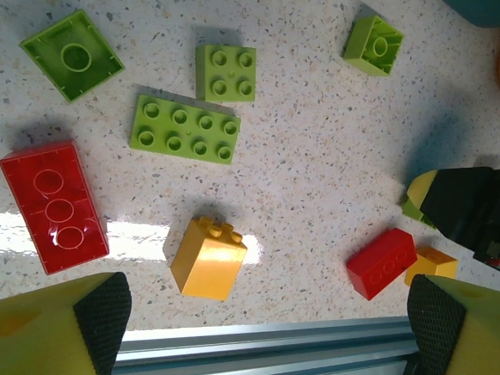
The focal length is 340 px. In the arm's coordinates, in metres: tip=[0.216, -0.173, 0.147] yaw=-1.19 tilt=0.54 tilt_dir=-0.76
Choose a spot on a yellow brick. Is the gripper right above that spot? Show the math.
Yellow brick: pixel (211, 252)
Spot straight below the gripper: (164, 174)
Gap right in the picture ≈ 0.017 m
Gap up in the picture ≈ -0.043 m
Picture right, in the arm's axes = (cos(yaw), sin(yaw)) = (cos(-1.19), sin(-1.19)) = (0.372, -0.928)
Picture up, in the arm's axes = (-sin(yaw), cos(yaw)) = (0.928, 0.372)
Move = gap right · picture right + gap up · picture up = 0.017 · (0.372, -0.928) + (-0.043) · (0.928, 0.372) = (-0.034, -0.032) m
Target = tip + move = (0.216, -0.173) + (-0.034, -0.032) = (0.182, -0.205) m
Distance to move = √((-0.034)² + (-0.032)²) = 0.047 m
Lined up (within 0.02 m)? 0.047 ≥ 0.02, so no
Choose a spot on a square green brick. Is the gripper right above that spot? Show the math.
Square green brick: pixel (71, 52)
Spot straight below the gripper: (164, 174)
Gap right in the picture ≈ -0.043 m
Gap up in the picture ≈ 0.071 m
Picture right, in the arm's axes = (cos(yaw), sin(yaw)) = (cos(-1.19), sin(-1.19)) = (0.372, -0.928)
Picture up, in the arm's axes = (-sin(yaw), cos(yaw)) = (0.928, 0.372)
Move = gap right · picture right + gap up · picture up = -0.043 · (0.372, -0.928) + 0.071 · (0.928, 0.372) = (0.050, 0.066) m
Target = tip + move = (0.216, -0.173) + (0.050, 0.066) = (0.266, -0.107) m
Distance to move = √(0.050² + 0.066²) = 0.083 m
Lined up (within 0.02 m)? 0.083 ≥ 0.02, so no
